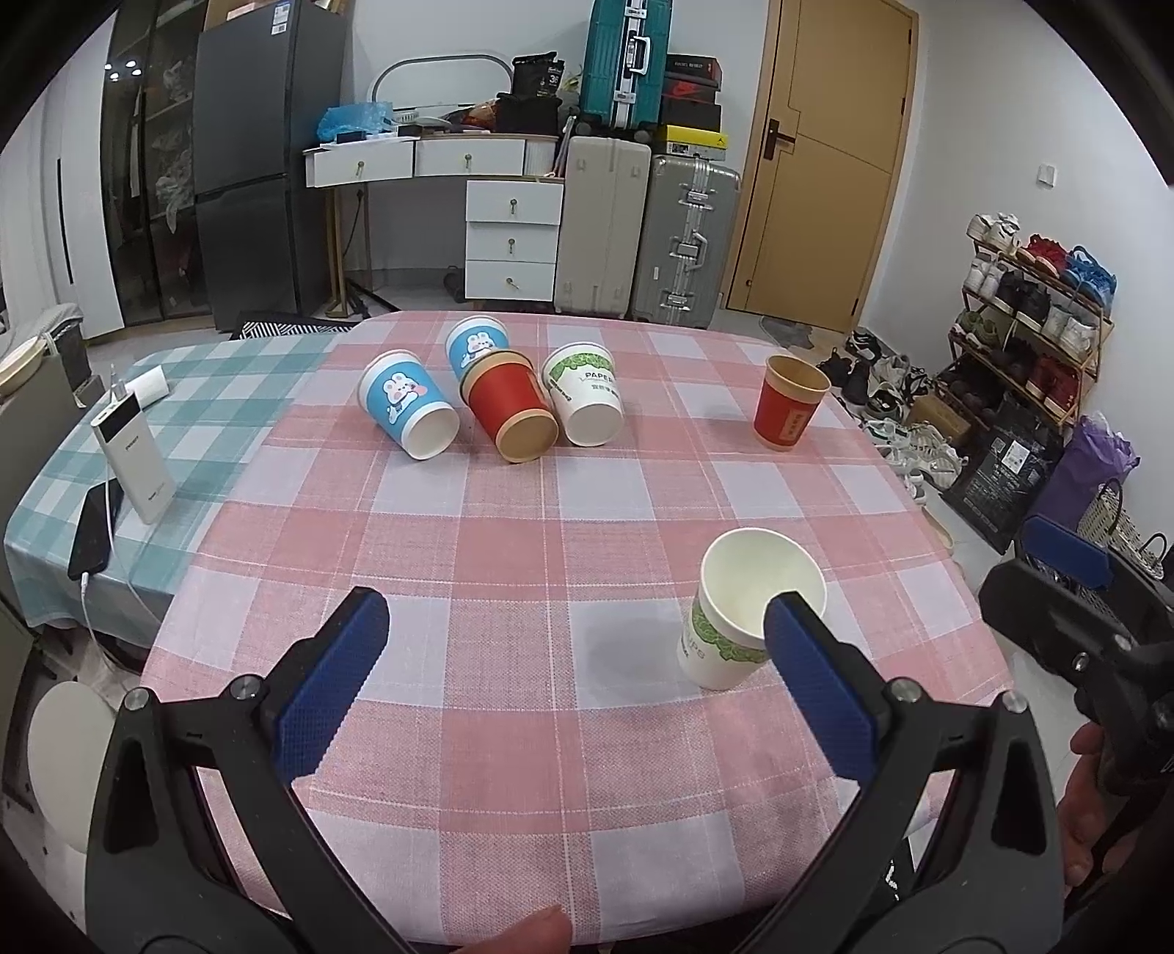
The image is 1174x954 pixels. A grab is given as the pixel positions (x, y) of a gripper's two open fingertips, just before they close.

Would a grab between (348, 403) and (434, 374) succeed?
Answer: Yes

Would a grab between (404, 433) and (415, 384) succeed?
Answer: No

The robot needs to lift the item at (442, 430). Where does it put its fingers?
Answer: [[362, 418], [447, 391]]

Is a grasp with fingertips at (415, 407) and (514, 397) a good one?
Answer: No

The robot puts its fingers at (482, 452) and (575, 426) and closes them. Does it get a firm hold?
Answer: No

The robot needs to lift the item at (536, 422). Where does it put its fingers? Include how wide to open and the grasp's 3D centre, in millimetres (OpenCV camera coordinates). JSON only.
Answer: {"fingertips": [[461, 408], [550, 395]], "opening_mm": 84, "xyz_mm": [-61, -54, 399]}

